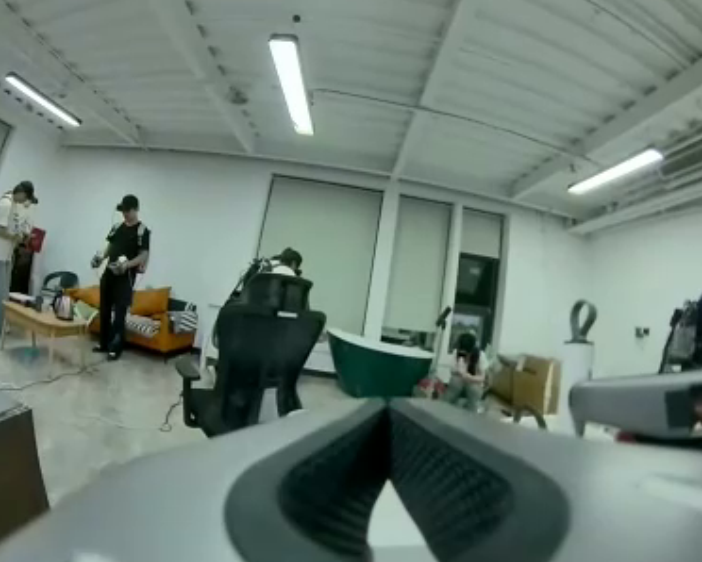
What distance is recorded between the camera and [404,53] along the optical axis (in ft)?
5.463

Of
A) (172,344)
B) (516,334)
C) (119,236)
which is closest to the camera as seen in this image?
(119,236)

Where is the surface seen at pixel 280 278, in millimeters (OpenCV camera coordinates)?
(-294, -10, 1174)

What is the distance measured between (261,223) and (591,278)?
4.850m

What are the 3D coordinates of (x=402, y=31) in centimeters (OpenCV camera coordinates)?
(31.2, -165.9, 146.4)

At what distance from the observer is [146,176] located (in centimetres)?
348.4

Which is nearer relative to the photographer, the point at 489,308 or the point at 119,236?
the point at 119,236

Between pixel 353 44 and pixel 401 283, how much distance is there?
2749 millimetres

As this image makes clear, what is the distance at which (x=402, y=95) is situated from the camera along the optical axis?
2137 mm

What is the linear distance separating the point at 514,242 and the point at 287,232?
10.200ft

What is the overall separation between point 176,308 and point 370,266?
254.6 centimetres

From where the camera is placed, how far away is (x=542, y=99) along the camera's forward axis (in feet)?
5.736

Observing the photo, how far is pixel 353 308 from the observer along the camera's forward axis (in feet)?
11.984

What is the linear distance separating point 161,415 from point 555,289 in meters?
4.749

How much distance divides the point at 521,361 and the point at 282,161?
3.891 metres

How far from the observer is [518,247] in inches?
140.45

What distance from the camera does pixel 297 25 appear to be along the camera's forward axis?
152.6cm

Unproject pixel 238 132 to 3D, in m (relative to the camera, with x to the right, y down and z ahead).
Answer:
(-1.270, -1.614, 2.826)

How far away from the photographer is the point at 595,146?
6.282ft

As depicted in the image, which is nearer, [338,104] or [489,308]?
[338,104]

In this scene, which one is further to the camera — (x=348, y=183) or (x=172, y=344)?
(x=348, y=183)

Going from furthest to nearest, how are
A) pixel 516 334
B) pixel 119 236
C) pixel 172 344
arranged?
pixel 516 334 → pixel 172 344 → pixel 119 236

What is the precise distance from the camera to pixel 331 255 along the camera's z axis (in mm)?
3658
